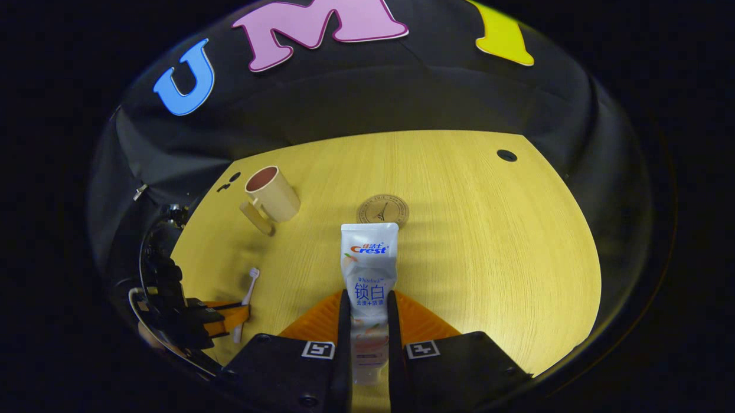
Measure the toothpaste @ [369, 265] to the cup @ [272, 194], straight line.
0.274 meters
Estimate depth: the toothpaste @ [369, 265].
0.136 meters
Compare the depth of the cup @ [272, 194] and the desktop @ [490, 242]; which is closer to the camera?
The desktop
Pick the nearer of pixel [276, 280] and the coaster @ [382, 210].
Pixel [276, 280]
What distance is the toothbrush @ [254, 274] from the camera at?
0.285 meters
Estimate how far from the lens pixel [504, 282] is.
0.206 meters
